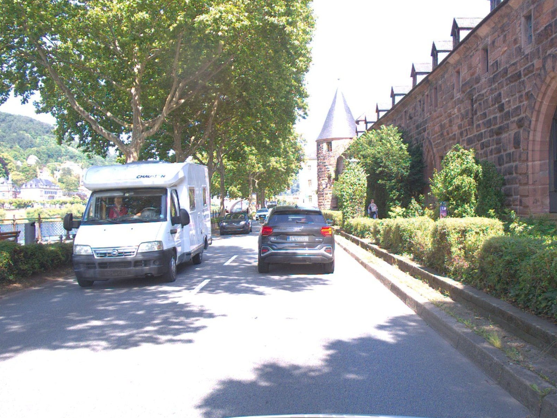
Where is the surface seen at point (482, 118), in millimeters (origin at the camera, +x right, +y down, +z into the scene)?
(9326, -3957, 25296)

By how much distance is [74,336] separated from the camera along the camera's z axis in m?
7.04

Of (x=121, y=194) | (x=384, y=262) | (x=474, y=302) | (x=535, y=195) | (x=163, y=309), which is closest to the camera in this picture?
(x=474, y=302)

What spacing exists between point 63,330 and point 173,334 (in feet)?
5.47

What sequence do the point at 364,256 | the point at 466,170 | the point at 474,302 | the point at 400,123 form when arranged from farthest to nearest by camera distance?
the point at 400,123 → the point at 466,170 → the point at 364,256 → the point at 474,302

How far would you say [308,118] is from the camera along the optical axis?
5841cm

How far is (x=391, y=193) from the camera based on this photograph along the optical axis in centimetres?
3607

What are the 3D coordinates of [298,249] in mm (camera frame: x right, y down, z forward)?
(429, 837, 12208)

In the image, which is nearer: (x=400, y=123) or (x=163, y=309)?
(x=163, y=309)

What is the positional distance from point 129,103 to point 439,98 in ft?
58.3

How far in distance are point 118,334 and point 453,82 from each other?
87.4ft

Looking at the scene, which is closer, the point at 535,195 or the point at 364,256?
the point at 364,256

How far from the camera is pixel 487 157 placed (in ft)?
81.7

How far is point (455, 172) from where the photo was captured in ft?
73.2

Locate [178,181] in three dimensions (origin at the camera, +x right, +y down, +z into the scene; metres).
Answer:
(-2.24, -0.58, 12.72)

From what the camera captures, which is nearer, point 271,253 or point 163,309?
point 163,309

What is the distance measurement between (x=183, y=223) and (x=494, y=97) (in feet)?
55.2

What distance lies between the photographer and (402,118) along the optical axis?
139 ft

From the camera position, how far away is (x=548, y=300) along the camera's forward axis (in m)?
5.52

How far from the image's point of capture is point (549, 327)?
5.26 m

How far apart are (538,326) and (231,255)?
13.2m

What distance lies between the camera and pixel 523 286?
6.00m

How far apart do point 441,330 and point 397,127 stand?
38266 mm
